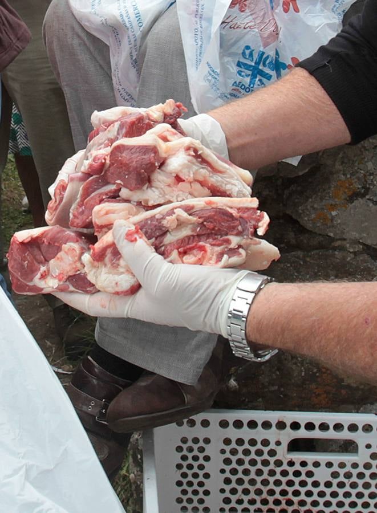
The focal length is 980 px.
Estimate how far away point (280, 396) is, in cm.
124.6
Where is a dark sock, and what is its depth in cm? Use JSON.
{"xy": [115, 364], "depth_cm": 114.9}
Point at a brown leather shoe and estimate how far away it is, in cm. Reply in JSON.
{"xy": [93, 411], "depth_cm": 112.0}
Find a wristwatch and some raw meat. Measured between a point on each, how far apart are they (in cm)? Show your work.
Wristwatch: at (241, 316), depth ≈ 90.5 cm
Raw meat: at (188, 240), depth ≈ 93.0 cm
Difference across the image ≈ 8.6 cm
Depth difference = 93.0 - 90.5 = 2.5 cm
Total distance = sqrt(difference across the image^2 + depth difference^2) = sqrt(8.6^2 + 2.5^2) = 9.0 cm
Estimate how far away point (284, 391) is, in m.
1.241
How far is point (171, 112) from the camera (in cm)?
98.1
